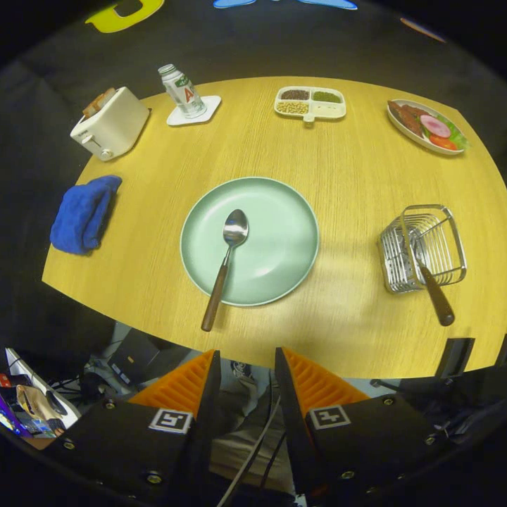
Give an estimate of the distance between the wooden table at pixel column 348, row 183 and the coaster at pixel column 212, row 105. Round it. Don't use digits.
Forty-four centimetres.
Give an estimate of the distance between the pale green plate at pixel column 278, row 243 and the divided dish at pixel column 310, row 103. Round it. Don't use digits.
Forty centimetres.
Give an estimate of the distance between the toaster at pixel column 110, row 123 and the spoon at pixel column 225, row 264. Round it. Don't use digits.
Fifty centimetres.
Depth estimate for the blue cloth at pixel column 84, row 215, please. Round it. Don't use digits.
Thirty-nine centimetres.
